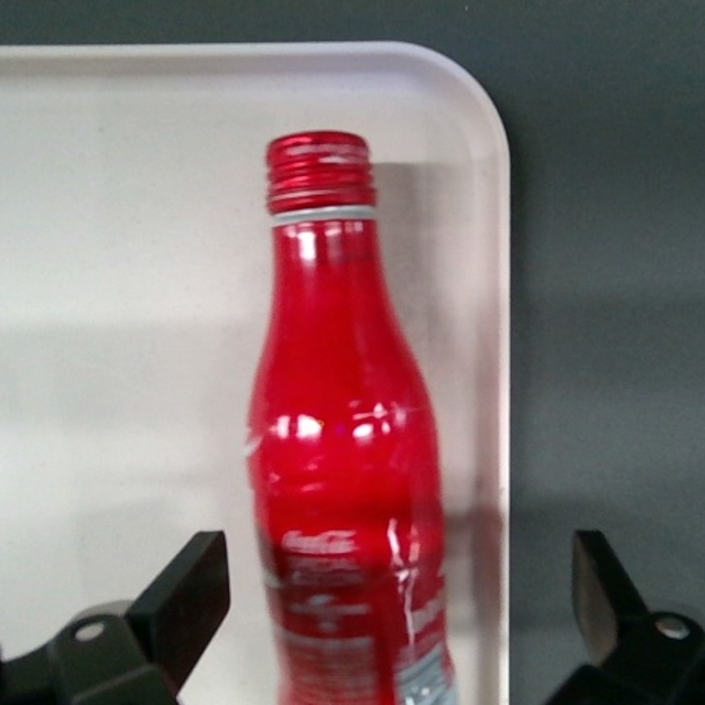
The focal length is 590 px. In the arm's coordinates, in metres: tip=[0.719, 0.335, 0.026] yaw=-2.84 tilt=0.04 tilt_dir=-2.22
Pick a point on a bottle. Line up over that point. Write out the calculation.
Bottle: at (342, 477)
Where the gripper would land: (394, 542)
Error right in the picture ≈ -0.011 m
Error up in the picture ≈ 0.023 m
Picture right, in the arm's axes = (cos(yaw), sin(yaw)) = (cos(-2.84), sin(-2.84)) = (-0.955, -0.297)
Picture up, in the arm's axes = (-sin(yaw), cos(yaw)) = (0.297, -0.955)
Move = error right × picture right + error up × picture up = -0.011 × (-0.955, -0.297) + 0.023 × (0.297, -0.955) = (0.017, -0.019) m
Goal = tip + move = (0.719, 0.335) + (0.017, -0.019) = (0.736, 0.316) m
Length of the move = √(0.017² + (-0.019)²) = 0.025 m
Lined up before the move (within 0.02 m)? 0.025 ≥ 0.02, so no
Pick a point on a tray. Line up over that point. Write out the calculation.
Tray: at (91, 280)
Where the gripper would land: (394, 542)
Error right in the picture ≈ -0.093 m
Error up in the picture ≈ 0.070 m
Picture right, in the arm's axes = (cos(yaw), sin(yaw)) = (cos(-2.84), sin(-2.84)) = (-0.955, -0.297)
Picture up, in the arm's axes = (-sin(yaw), cos(yaw)) = (0.297, -0.955)
Move = error right × picture right + error up × picture up = -0.093 × (-0.955, -0.297) + 0.070 × (0.297, -0.955) = (0.110, -0.039) m
Goal = tip + move = (0.719, 0.335) + (0.110, -0.039) = (0.829, 0.296) m
Length of the move = √(0.110² + (-0.039)²) = 0.117 m
Lined up before the move (within 0.02 m)? 0.117 ≥ 0.02, so no
